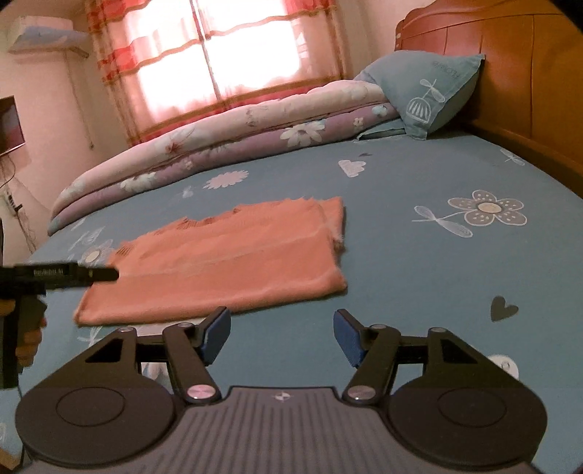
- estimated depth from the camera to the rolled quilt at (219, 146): 0.976 meters
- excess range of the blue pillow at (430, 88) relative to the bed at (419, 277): 0.369 meters
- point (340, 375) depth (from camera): 0.238 meters
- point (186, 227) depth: 0.579 meters
